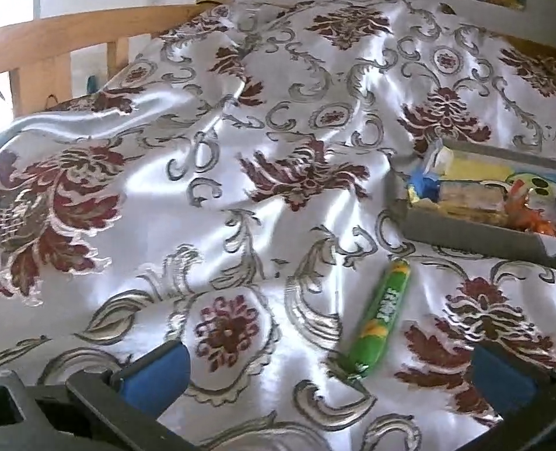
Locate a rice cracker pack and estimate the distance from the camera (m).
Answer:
(468, 196), 0.443 m

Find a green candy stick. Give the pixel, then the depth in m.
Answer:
[379,316], 0.275 m

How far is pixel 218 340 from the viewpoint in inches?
8.74

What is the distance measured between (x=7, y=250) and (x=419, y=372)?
27.5 centimetres

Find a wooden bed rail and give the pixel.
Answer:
(4,52)

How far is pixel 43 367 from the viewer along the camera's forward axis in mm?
178

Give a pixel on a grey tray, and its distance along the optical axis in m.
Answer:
(472,238), 0.387 m

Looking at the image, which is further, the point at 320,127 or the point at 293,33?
the point at 293,33

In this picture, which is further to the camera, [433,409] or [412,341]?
[412,341]

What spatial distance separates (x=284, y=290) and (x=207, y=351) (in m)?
0.066

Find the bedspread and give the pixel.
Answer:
[221, 210]

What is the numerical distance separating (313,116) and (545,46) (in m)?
0.846

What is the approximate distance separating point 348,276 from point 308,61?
467mm

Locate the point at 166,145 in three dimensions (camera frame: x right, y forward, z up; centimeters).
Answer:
(-9.3, 35.0, 6.6)

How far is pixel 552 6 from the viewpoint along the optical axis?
95.7cm

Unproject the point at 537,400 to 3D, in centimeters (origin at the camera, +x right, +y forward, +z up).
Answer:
(4.9, 6.8, -3.4)

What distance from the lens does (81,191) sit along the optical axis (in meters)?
0.275

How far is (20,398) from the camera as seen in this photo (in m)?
0.074

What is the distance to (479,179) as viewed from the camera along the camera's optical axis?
54.0cm

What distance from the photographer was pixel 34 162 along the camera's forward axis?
1.026 ft

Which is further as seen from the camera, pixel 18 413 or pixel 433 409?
pixel 433 409

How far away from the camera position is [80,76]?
118.7 cm
